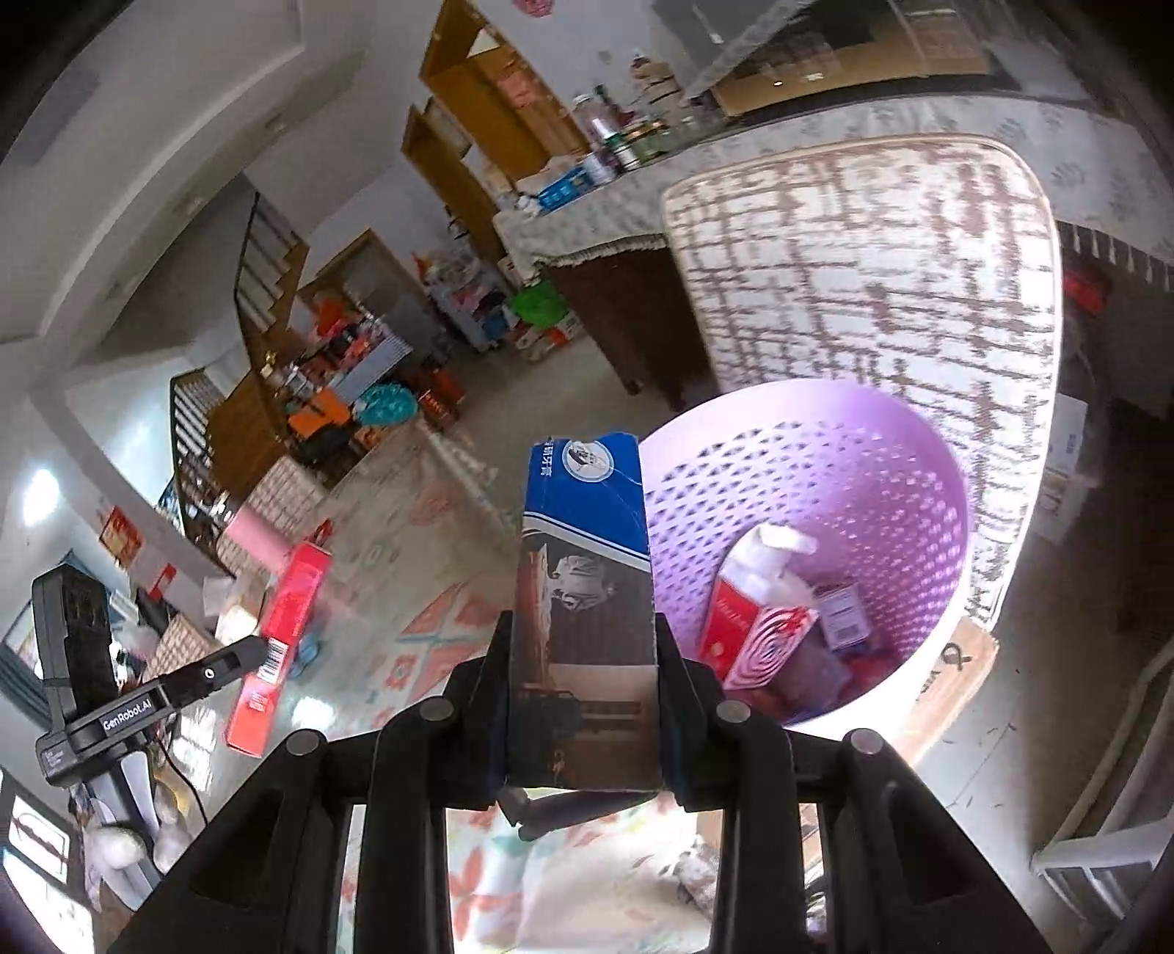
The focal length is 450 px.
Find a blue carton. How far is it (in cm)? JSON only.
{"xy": [585, 713], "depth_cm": 8.5}
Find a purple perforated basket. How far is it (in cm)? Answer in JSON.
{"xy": [837, 461], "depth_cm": 26.2}
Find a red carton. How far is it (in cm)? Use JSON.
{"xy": [287, 614], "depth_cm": 21.3}
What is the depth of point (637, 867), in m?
0.33
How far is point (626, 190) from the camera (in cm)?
85.8
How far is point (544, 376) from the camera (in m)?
2.82
